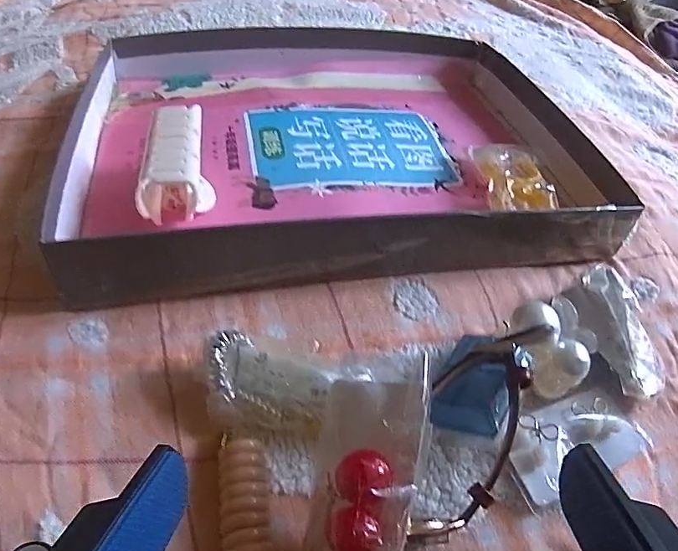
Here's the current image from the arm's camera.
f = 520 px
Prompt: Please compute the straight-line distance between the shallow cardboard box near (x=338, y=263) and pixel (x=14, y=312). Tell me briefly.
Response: Around 15.1 cm, point to point.

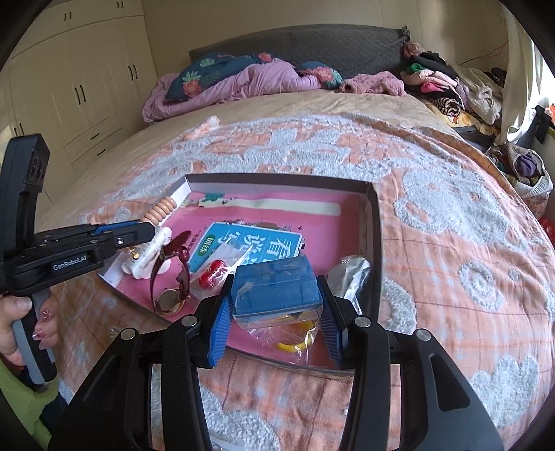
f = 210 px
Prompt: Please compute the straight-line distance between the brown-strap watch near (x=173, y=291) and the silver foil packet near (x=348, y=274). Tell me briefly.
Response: Around 17.5 cm, point to point.

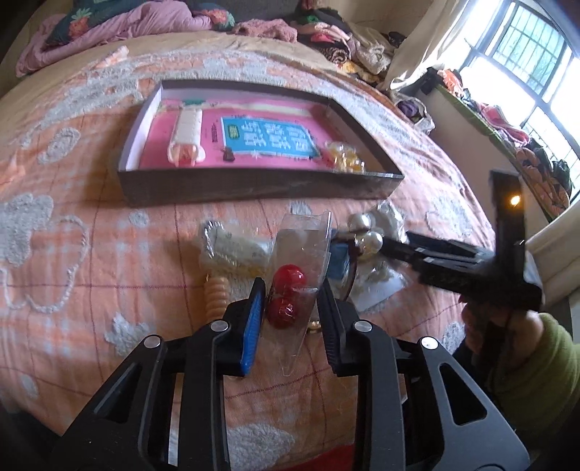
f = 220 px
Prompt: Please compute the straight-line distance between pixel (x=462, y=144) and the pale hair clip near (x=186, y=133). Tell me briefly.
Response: Around 187.9 cm, point to point.

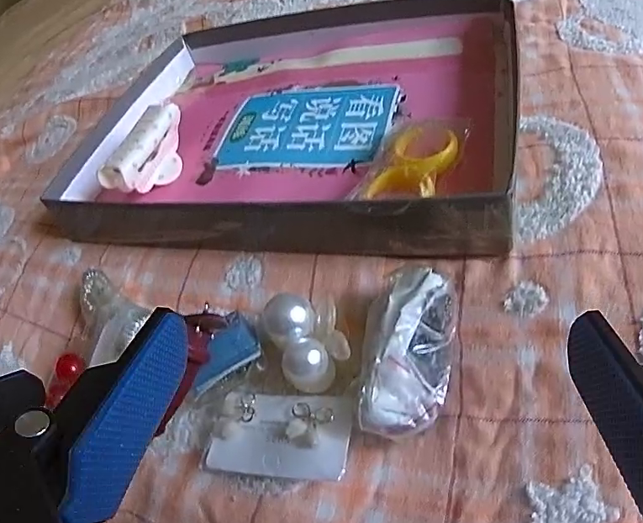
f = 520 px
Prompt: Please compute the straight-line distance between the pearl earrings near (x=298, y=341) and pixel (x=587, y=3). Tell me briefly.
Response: Around 36.7 cm, point to point.

